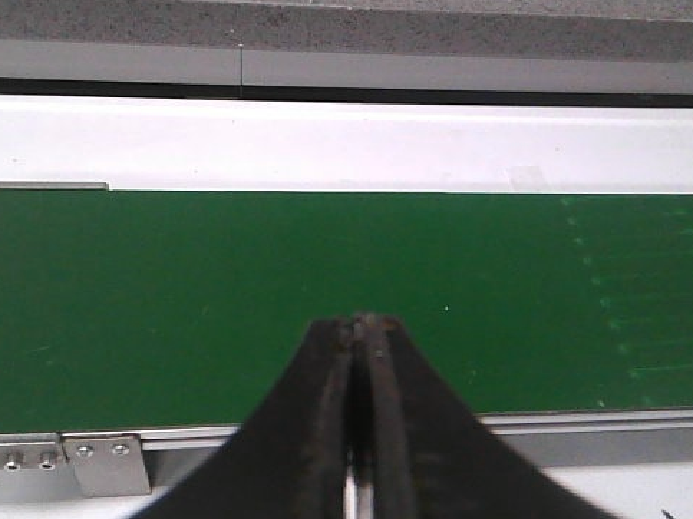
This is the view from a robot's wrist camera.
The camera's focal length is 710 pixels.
how far between the spot at pixel (x=155, y=136) and the spot at pixel (x=555, y=220)
[cm] Reply in plain English.
The direct distance between the spot at pixel (x=155, y=136) and the spot at pixel (x=555, y=220) works out to 30.3 centimetres.
Looking at this photo, what's the depth of the spot at pixel (x=155, y=136)? [cm] Reply in plain English.
The camera sees the spot at pixel (x=155, y=136) at a depth of 54.0 centimetres.
Between the spot at pixel (x=464, y=12) and the spot at pixel (x=673, y=367), what's closest to the camera? Reply in plain English.
Measured from the camera, the closer of the spot at pixel (x=464, y=12) and the spot at pixel (x=673, y=367) is the spot at pixel (x=673, y=367).
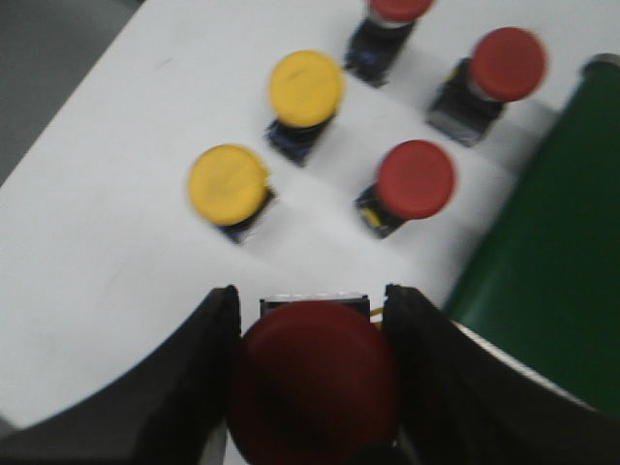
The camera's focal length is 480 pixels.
how far between the spot at pixel (x=213, y=307) and the spot at pixel (x=111, y=397)
[cm] Reply in plain English.
The direct distance between the spot at pixel (x=213, y=307) and the spot at pixel (x=111, y=397) works out to 3.3 centimetres.
Looking at this photo, what's the depth of the spot at pixel (x=320, y=304)? [cm] Reply in plain English.
The camera sees the spot at pixel (x=320, y=304) at a depth of 10.4 centimetres.
Between the spot at pixel (x=213, y=307) and the spot at pixel (x=111, y=397), what's closest to the camera? Reply in plain English.
Measured from the camera, the closer of the spot at pixel (x=213, y=307) and the spot at pixel (x=111, y=397) is the spot at pixel (x=111, y=397).
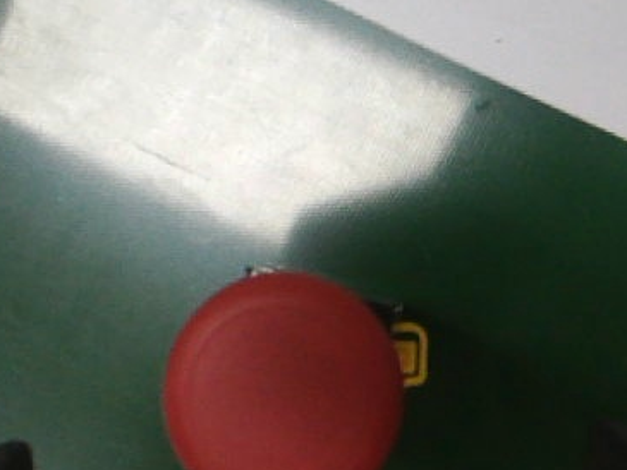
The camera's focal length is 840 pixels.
how far between the spot at pixel (x=516, y=261) and the spot at pixel (x=457, y=326)
[cm] Reply in plain English.
The direct distance between the spot at pixel (x=516, y=261) and the spot at pixel (x=457, y=326) works out to 2.1 centimetres.
Looking at this photo, what's the depth of the spot at pixel (x=457, y=326)? [cm] Reply in plain English.
The camera sees the spot at pixel (x=457, y=326) at a depth of 20.2 centimetres.
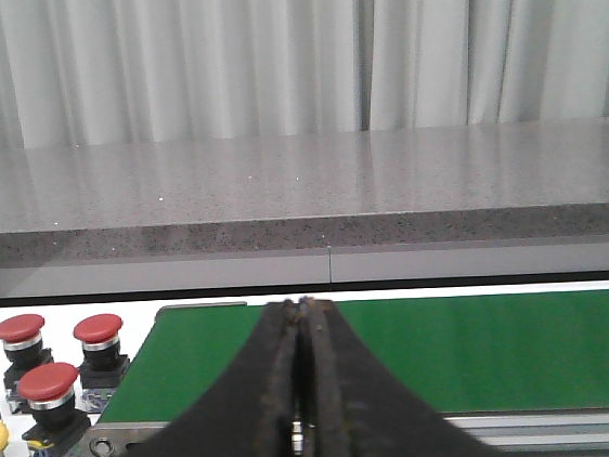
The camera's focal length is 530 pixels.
how far between the spot at pixel (x=246, y=83) and the spot at pixel (x=91, y=143)
[cm] Reply in plain English.
The direct distance between the spot at pixel (x=246, y=83) and the spot at pixel (x=91, y=143) works out to 34.5 centimetres.
Looking at this photo, what's the depth of the spot at pixel (x=2, y=318)? [cm] Reply in plain English.
The camera sees the spot at pixel (x=2, y=318) at a depth of 61.5 centimetres.
